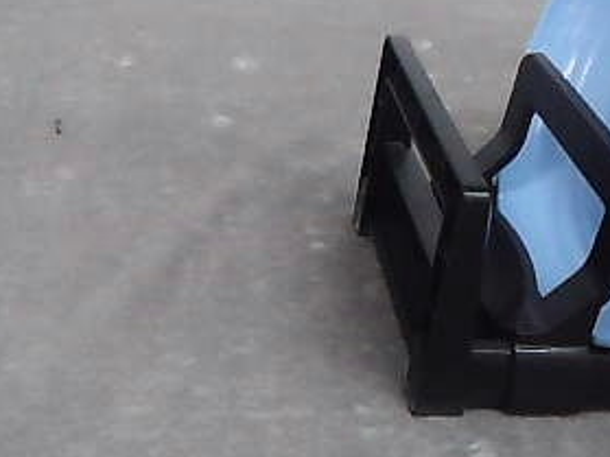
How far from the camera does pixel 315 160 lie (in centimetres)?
45.7

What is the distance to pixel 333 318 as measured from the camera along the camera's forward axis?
1.159ft

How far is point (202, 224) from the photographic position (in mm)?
399

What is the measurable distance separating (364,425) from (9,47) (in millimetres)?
332

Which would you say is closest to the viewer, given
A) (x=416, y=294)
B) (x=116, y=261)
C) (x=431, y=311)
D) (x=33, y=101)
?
(x=431, y=311)

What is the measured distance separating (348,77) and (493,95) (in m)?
0.077

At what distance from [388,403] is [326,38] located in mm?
324

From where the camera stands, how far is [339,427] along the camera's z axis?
0.999 ft

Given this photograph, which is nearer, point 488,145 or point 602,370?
point 602,370

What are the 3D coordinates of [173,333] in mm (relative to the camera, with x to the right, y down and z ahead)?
(-45, 36, 334)

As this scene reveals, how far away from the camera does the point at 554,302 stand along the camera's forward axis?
1.047ft

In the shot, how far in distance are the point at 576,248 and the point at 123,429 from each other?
0.168m

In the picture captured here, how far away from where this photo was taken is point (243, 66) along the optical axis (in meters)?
0.547

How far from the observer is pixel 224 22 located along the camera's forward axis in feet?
1.965

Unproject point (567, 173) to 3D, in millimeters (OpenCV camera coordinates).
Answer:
(98, -20, 384)

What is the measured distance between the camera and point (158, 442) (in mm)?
289

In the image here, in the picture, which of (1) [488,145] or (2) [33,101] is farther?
(2) [33,101]

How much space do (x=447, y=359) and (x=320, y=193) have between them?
14.0cm

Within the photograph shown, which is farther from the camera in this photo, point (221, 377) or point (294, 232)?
point (294, 232)

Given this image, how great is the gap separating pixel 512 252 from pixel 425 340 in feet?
0.219

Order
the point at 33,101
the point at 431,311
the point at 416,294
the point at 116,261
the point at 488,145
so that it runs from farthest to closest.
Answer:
1. the point at 33,101
2. the point at 488,145
3. the point at 116,261
4. the point at 416,294
5. the point at 431,311

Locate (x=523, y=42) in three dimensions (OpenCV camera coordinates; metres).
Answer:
(0.132, -0.112, 0.620)

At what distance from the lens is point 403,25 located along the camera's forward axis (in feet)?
2.050
